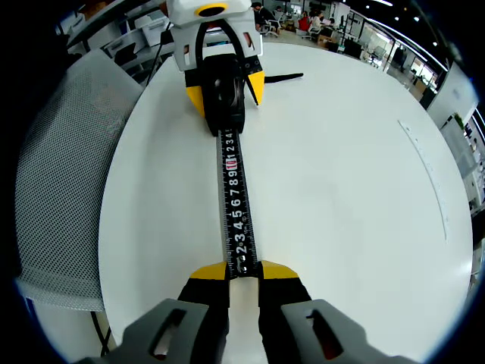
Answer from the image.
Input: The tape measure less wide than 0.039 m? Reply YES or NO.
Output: YES.
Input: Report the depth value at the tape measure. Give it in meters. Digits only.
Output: 0.116
